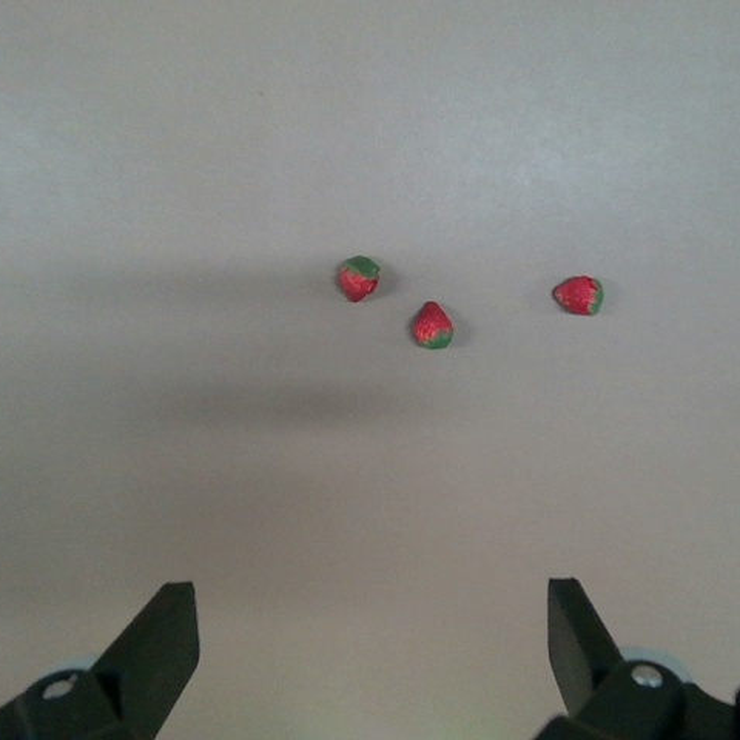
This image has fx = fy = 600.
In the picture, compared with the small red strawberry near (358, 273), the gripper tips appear lower.
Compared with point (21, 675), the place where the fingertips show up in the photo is higher.
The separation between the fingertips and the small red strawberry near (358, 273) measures 0.33 m.
